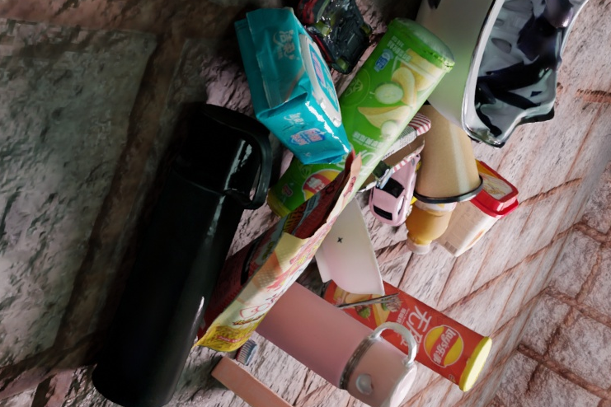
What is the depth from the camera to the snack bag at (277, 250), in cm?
63.8
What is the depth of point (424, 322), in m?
0.924
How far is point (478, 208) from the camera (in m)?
1.138
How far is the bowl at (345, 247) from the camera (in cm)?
87.4
